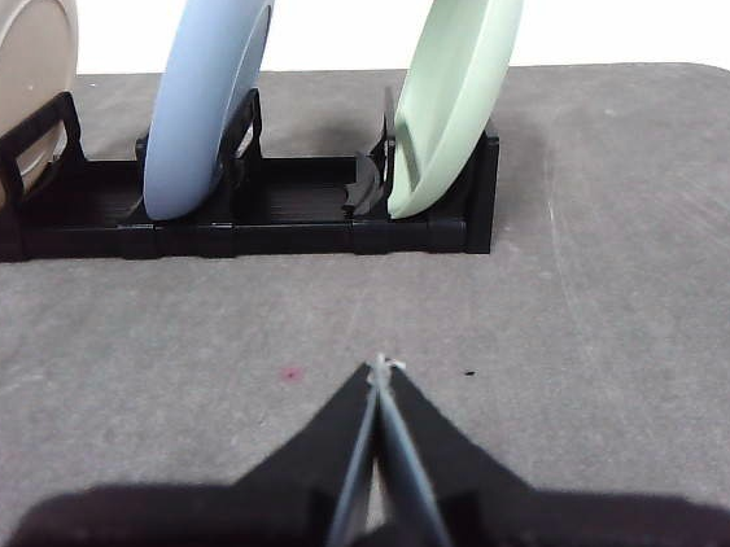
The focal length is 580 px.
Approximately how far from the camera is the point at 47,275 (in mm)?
374

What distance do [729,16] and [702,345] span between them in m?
0.571

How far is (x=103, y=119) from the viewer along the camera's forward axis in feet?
1.973

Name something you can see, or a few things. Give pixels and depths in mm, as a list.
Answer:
- rack (219, 211): 375 mm

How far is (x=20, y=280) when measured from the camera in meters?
0.371

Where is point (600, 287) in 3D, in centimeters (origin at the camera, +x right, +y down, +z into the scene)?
(14.1, 0.8, 34.5)

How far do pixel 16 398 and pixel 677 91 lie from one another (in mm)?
661

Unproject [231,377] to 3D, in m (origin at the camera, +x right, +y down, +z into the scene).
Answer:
(-0.066, 0.052, 0.295)

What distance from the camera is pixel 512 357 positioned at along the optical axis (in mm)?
300

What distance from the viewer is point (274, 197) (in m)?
0.445

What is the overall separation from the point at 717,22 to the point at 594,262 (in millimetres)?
511

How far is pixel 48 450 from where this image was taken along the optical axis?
263 mm

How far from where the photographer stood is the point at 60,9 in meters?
0.386

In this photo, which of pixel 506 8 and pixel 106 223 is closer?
pixel 506 8

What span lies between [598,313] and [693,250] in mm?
100

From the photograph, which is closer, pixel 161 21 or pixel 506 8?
pixel 506 8

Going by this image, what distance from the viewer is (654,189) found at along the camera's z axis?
0.442m
